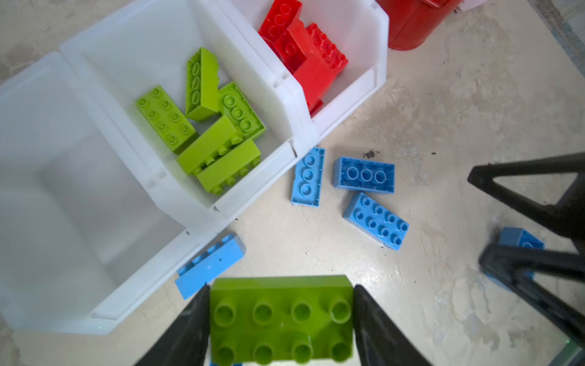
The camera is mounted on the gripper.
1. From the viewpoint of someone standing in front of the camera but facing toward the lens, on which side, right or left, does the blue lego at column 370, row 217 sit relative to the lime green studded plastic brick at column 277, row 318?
left
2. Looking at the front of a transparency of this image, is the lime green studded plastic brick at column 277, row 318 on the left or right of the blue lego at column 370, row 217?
left
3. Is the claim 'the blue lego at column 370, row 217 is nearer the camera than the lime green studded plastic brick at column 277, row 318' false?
yes
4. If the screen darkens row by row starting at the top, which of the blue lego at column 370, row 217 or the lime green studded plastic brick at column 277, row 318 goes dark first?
the blue lego
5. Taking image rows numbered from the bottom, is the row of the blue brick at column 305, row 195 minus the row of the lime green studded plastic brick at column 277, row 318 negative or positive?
positive
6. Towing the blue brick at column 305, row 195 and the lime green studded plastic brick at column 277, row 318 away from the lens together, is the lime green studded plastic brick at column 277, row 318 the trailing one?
yes
